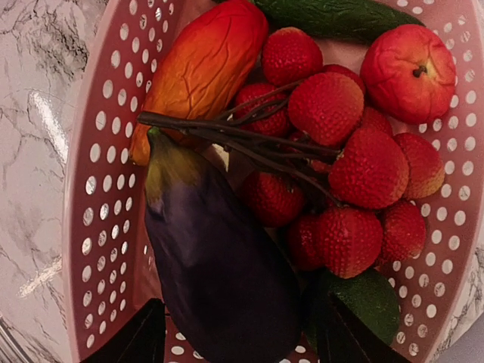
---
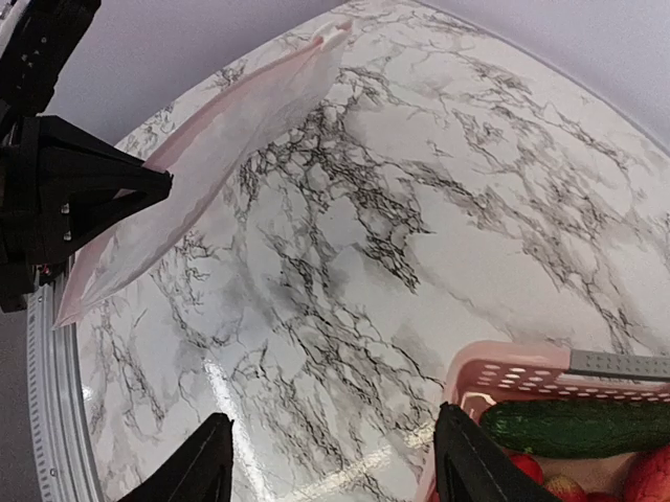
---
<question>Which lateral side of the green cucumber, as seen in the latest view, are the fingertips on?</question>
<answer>left</answer>
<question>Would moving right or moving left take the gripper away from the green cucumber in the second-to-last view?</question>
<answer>left</answer>
